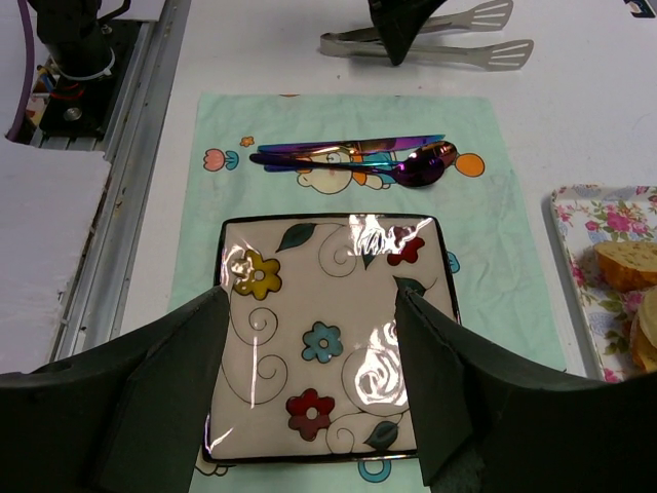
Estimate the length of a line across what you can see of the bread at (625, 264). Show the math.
Real span: about 5.0 cm
Opposite edges: (625, 241), (625, 292)
Span in the image = 292 - 241 = 51 px
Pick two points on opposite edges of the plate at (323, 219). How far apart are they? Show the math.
Real span: about 21.3 cm
Opposite edges: (321, 213), (329, 459)
Span in the image = sqrt((329 - 321)^2 + (459 - 213)^2) = 246 px
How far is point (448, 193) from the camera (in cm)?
43.3
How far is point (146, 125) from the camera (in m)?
0.466
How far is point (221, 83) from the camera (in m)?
0.501
